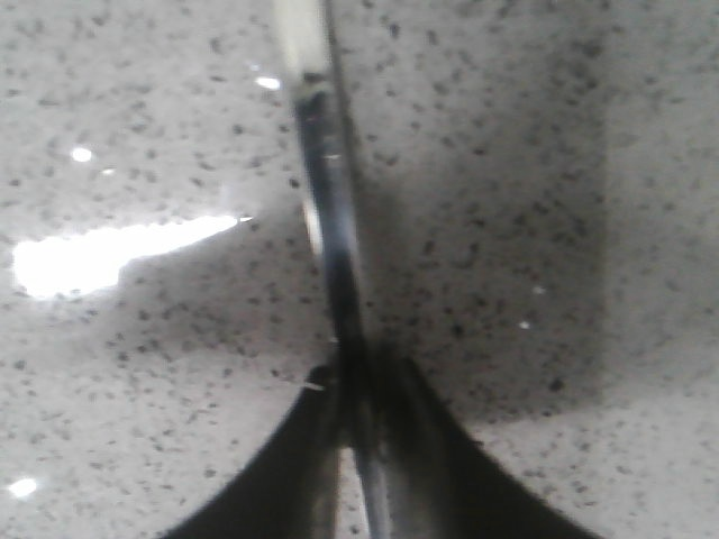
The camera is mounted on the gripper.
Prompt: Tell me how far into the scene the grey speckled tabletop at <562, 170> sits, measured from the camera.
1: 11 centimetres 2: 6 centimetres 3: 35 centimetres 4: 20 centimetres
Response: 1

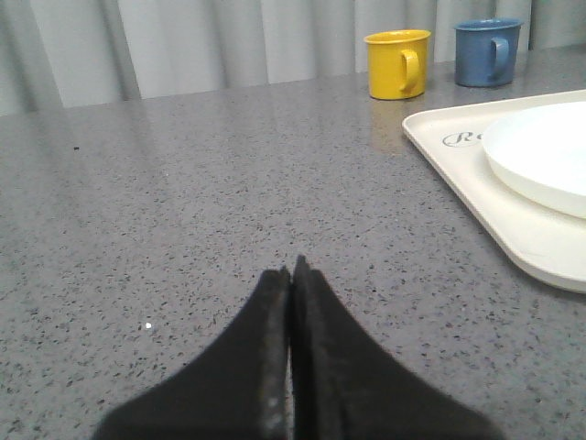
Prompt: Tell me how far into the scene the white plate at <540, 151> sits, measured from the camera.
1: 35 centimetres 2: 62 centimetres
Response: 1

